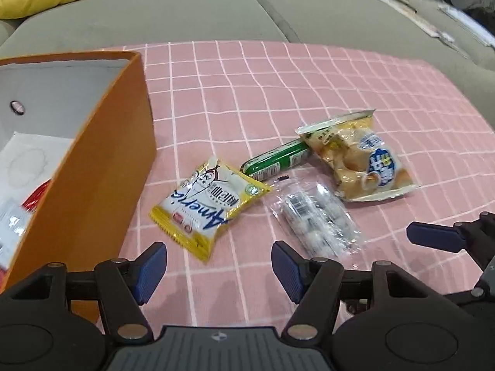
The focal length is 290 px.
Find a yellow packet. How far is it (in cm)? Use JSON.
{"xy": [209, 202], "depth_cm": 24.1}
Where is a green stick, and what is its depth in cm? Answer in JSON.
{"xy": [275, 160], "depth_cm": 27.3}
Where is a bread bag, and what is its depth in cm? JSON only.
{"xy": [361, 160], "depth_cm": 25.1}
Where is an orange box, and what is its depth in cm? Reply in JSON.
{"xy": [101, 160], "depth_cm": 17.7}
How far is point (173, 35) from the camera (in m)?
0.48
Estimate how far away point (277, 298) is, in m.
0.21
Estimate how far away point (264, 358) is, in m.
0.05
